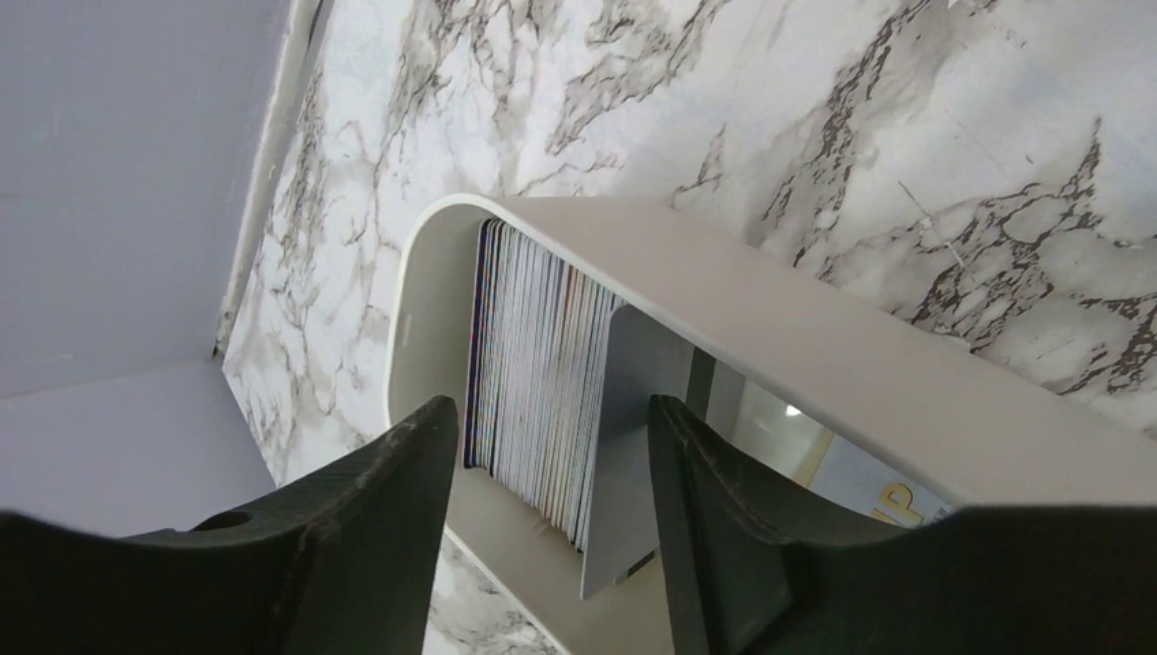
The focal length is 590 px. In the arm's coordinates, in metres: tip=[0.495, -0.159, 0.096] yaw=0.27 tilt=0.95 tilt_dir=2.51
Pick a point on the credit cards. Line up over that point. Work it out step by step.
Credit cards: at (530, 362)
Spot straight below the gripper: (576, 402)
Offset right in the picture ≈ -0.015 m
Offset up in the picture ≈ 0.008 m
Picture right, in the arm's axes = (cos(yaw), sin(yaw)) = (cos(0.27), sin(0.27)) = (0.964, 0.267)
Picture up, in the arm's axes = (-sin(yaw), cos(yaw)) = (-0.267, 0.964)
Move = offset right · picture right + offset up · picture up = -0.015 · (0.964, 0.267) + 0.008 · (-0.267, 0.964) = (-0.017, 0.004) m
Target = tip + move = (0.495, -0.159) + (-0.017, 0.004) = (0.478, -0.155) m
Distance to move = √((-0.017)² + 0.004²) = 0.017 m
Already lined up (within 0.02 m)? 0.017 < 0.02, so yes
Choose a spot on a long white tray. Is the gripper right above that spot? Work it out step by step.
Long white tray: at (764, 303)
Spot straight below the gripper: (576, 402)
Offset right in the picture ≈ 0.044 m
Offset up in the picture ≈ 0.028 m
Picture right, in the arm's axes = (cos(yaw), sin(yaw)) = (cos(0.27), sin(0.27)) = (0.964, 0.267)
Picture up, in the arm's axes = (-sin(yaw), cos(yaw)) = (-0.267, 0.964)
Move = offset right · picture right + offset up · picture up = 0.044 · (0.964, 0.267) + 0.028 · (-0.267, 0.964) = (0.035, 0.039) m
Target = tip + move = (0.495, -0.159) + (0.035, 0.039) = (0.530, -0.120) m
Distance to move = √(0.035² + 0.039²) = 0.052 m
Lined up (within 0.02 m)? 0.052 ≥ 0.02, so no
